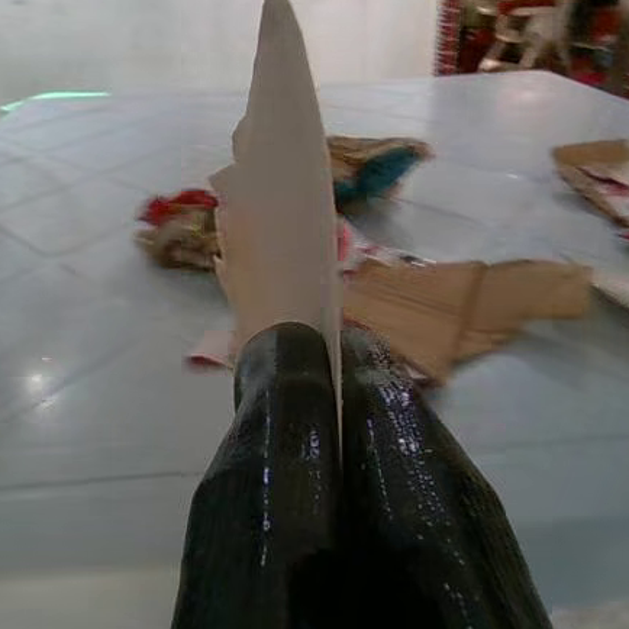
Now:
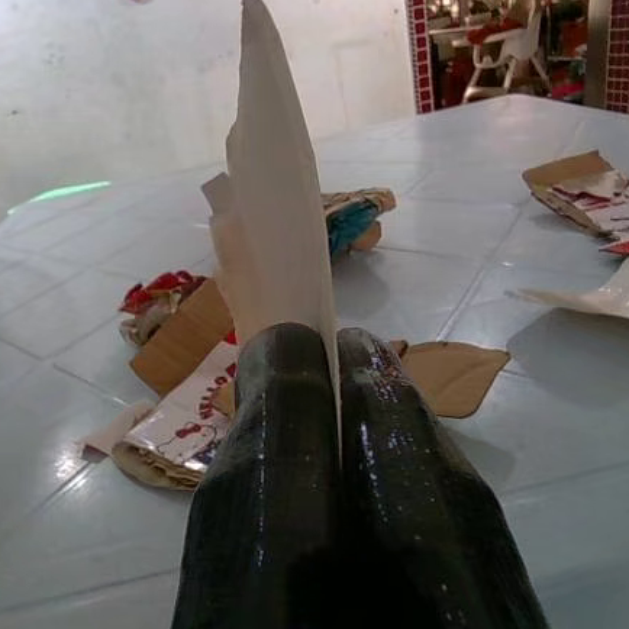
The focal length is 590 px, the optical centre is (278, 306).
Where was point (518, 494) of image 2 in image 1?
[523, 449]
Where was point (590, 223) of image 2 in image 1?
[608, 208]
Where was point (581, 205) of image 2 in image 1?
[604, 189]
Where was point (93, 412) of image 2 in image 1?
[102, 315]
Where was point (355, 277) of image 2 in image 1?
[373, 224]
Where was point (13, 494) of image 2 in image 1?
[19, 382]
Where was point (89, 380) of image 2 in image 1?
[97, 284]
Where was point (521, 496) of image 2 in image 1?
[526, 451]
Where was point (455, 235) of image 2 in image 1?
[475, 199]
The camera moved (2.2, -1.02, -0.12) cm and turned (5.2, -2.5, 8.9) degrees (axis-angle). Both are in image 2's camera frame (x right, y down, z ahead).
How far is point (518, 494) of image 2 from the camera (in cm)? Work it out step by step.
Match in image 1: (523, 449)
Lens distortion: small
With the camera's turn undone = (523, 449) rotated by (-5.2, 2.5, -8.9) degrees = (584, 466)
Shift in x = 584 - 518 = 66 px
Pixels from centre = 584 - 278 = 306 px
Depth = (focal length * move right - pixels from centre * move ahead) / shift = (590 * 2.2 - 306 * (-0.12)) / 66 = (1298 - (-36.72)) / 66 = 1334.72 / 66 = 20.2 cm
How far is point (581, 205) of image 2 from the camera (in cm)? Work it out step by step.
Match in image 1: (604, 189)
Lens distortion: small
With the camera's turn undone = (604, 189) rotated by (-5.2, 2.5, -8.9) degrees = (614, 190)
Shift in x = 614 - 581 = 33 px
Pixels from centre = 614 - 278 = 336 px
Depth = (focal length * move right - pixels from centre * move ahead) / shift = (590 * 2.2 - 336 * (-0.12)) / 33 = (1298 - (-40.32)) / 33 = 1338.32 / 33 = 40.6 cm
